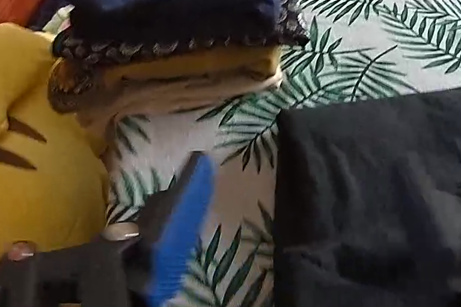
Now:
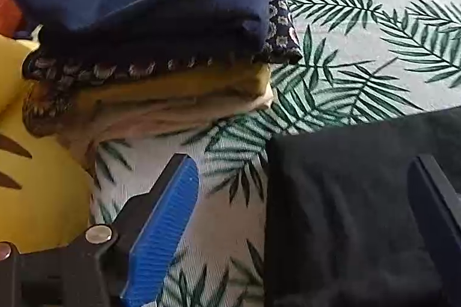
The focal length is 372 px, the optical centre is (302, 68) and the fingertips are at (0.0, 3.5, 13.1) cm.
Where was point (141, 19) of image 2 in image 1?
[165, 2]
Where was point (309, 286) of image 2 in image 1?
[315, 237]
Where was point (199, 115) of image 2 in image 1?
[214, 93]
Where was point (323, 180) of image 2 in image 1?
[328, 146]
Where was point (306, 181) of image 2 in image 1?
[312, 147]
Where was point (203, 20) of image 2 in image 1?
[222, 3]
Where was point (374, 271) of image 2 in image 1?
[376, 225]
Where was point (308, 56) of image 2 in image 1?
[314, 43]
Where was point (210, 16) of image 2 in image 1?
[228, 0]
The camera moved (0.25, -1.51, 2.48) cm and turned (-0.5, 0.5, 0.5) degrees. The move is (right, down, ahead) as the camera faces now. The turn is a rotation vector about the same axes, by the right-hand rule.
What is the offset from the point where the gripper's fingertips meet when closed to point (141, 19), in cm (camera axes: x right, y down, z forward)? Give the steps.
Same point in image 1: (165, 2)
Lens distortion: too large to triangulate
Depth ~ 18.4 cm
Right of the camera ~ -8.6 cm
Down from the camera ~ -2.6 cm
Offset = (right, down, depth) - fingertips = (-8.6, -2.6, 18.4) - (0.0, 3.5, 13.1) = (-8.6, -6.1, 5.3) cm
Between the fingers? no
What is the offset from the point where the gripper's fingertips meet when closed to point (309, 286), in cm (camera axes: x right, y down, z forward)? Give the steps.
Same point in image 1: (315, 237)
Lens distortion: too large to triangulate
Depth ~ 14.6 cm
Right of the camera ~ 0.4 cm
Down from the camera ~ 9.7 cm
Offset = (right, down, depth) - fingertips = (0.4, 9.7, 14.6) - (0.0, 3.5, 13.1) = (0.4, 6.2, 1.5) cm
Between the fingers? no
